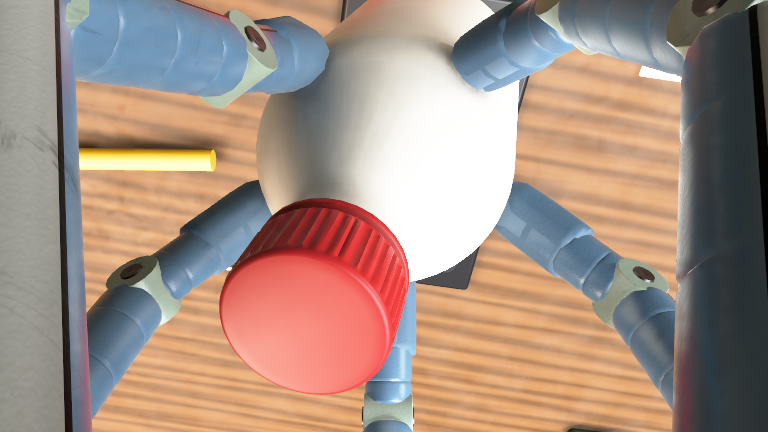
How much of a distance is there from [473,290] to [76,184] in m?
0.74

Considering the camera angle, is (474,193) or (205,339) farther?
(205,339)

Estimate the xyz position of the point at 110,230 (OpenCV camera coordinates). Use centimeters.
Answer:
(-30.3, 1.6, 74.7)

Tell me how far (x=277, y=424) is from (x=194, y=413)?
0.371ft

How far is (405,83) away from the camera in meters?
0.14

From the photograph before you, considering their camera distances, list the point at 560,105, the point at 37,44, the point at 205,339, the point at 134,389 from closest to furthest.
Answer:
the point at 37,44
the point at 560,105
the point at 205,339
the point at 134,389

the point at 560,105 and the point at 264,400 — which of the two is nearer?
the point at 560,105

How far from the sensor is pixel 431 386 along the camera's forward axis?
2.856ft

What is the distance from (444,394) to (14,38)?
2.823 ft

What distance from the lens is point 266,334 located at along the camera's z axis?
113 millimetres

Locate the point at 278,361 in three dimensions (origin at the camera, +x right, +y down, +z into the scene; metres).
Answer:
(-0.018, 0.025, 0.115)

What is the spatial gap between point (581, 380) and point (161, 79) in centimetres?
84.2

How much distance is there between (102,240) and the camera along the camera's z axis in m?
0.76

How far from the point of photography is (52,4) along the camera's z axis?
0.07 m

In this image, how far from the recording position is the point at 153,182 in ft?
2.33

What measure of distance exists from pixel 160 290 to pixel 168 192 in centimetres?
59.3

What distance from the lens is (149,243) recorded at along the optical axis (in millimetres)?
755

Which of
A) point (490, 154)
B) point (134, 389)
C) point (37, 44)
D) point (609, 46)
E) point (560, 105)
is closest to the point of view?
point (37, 44)

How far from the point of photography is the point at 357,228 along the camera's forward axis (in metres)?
0.11

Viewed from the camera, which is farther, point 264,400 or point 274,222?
point 264,400

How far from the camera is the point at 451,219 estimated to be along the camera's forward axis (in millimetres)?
146

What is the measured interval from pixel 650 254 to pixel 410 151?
0.67m

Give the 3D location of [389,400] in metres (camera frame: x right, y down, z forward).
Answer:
(0.001, 0.047, 0.173)
